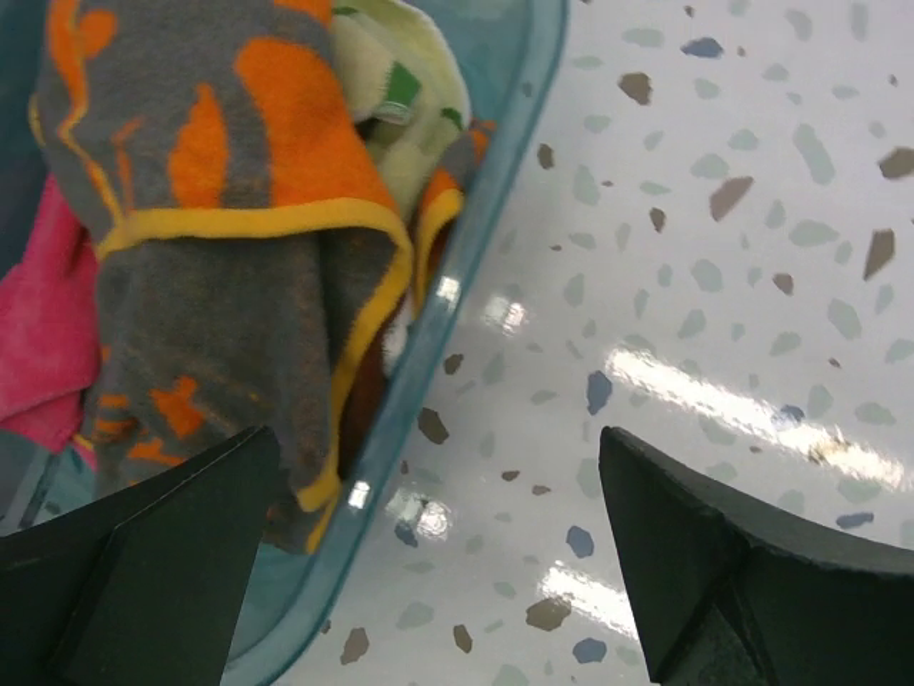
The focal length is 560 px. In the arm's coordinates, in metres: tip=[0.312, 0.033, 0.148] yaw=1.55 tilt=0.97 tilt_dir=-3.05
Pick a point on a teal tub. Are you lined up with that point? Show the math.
Teal tub: pixel (479, 236)
Where the gripper would land if lowered vertically: (487, 428)
Gap right in the image ≈ 0.005 m
Gap up in the image ≈ 0.072 m
Image right, in the arm's axes = (cos(yaw), sin(yaw)) = (cos(1.55), sin(1.55)) = (0.021, 1.000)
Image up, in the arm's axes = (-sin(yaw), cos(yaw)) = (-1.000, 0.021)
Move = gap right · image right + gap up · image up = 0.005 · (0.021, 1.000) + 0.072 · (-1.000, 0.021) = (-0.072, 0.007) m
Target = tip + move = (0.312, 0.033) + (-0.072, 0.007) = (0.240, 0.040) m
Length of the move = √((-0.072)² + 0.007²) = 0.072 m
Lined up (within 0.02 m)? 0.072 ≥ 0.02, so no
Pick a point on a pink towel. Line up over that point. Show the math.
Pink towel: pixel (43, 322)
Where the gripper would land if lowered vertically: (487, 428)
Gap right in the image ≈ -0.209 m
Gap up in the image ≈ 0.049 m
Image right, in the arm's axes = (cos(yaw), sin(yaw)) = (cos(1.55), sin(1.55)) = (0.021, 1.000)
Image up, in the arm's axes = (-sin(yaw), cos(yaw)) = (-1.000, 0.021)
Move = gap right · image right + gap up · image up = -0.209 · (0.021, 1.000) + 0.049 · (-1.000, 0.021) = (-0.053, -0.208) m
Target = tip + move = (0.312, 0.033) + (-0.053, -0.208) = (0.259, -0.175) m
Length of the move = √((-0.053)² + (-0.208)²) = 0.215 m
Lined up before moving (within 0.02 m)? 0.215 ≥ 0.02, so no
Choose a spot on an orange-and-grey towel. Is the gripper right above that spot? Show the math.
Orange-and-grey towel: pixel (214, 215)
Where the gripper would land if lowered vertically: (487, 428)
Gap right in the image ≈ -0.070 m
Gap up in the image ≈ 0.067 m
Image right, in the arm's axes = (cos(yaw), sin(yaw)) = (cos(1.55), sin(1.55)) = (0.021, 1.000)
Image up, in the arm's axes = (-sin(yaw), cos(yaw)) = (-1.000, 0.021)
Move = gap right · image right + gap up · image up = -0.070 · (0.021, 1.000) + 0.067 · (-1.000, 0.021) = (-0.068, -0.069) m
Target = tip + move = (0.312, 0.033) + (-0.068, -0.069) = (0.244, -0.036) m
Length of the move = √((-0.068)² + (-0.069)²) = 0.097 m
Lined up (within 0.02 m)? 0.097 ≥ 0.02, so no
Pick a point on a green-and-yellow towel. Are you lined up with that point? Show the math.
Green-and-yellow towel: pixel (393, 79)
Where the gripper would land if lowered vertically: (487, 428)
Gap right in the image ≈ -0.032 m
Gap up in the image ≈ 0.144 m
Image right, in the arm's axes = (cos(yaw), sin(yaw)) = (cos(1.55), sin(1.55)) = (0.021, 1.000)
Image up, in the arm's axes = (-sin(yaw), cos(yaw)) = (-1.000, 0.021)
Move = gap right · image right + gap up · image up = -0.032 · (0.021, 1.000) + 0.144 · (-1.000, 0.021) = (-0.145, -0.029) m
Target = tip + move = (0.312, 0.033) + (-0.145, -0.029) = (0.167, 0.004) m
Length of the move = √((-0.145)² + (-0.029)²) = 0.148 m
Lined up (within 0.02 m)? 0.148 ≥ 0.02, so no
